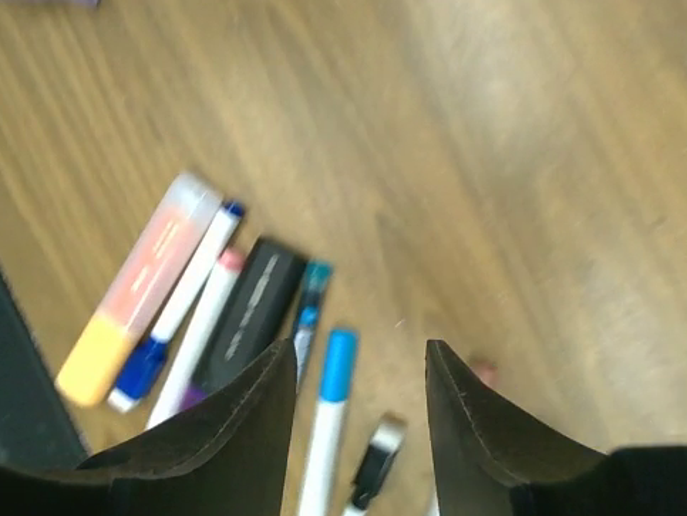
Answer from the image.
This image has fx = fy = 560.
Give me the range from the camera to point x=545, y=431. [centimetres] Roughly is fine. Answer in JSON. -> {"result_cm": 8}
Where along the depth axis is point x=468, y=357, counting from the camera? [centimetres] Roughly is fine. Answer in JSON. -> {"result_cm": 23}
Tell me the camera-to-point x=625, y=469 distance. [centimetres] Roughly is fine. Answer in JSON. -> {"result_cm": 3}
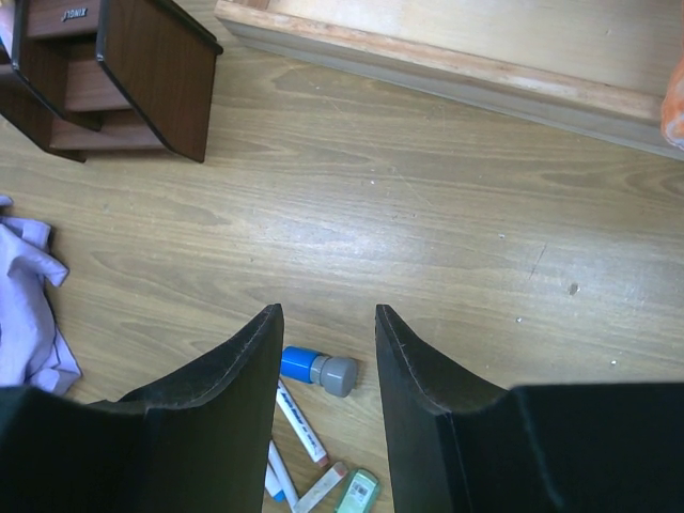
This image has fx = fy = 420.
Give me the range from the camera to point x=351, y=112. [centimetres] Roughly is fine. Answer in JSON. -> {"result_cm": 40}
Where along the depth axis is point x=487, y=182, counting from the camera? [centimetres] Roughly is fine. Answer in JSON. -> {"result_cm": 35}
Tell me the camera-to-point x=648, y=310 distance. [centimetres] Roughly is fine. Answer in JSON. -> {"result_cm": 30}
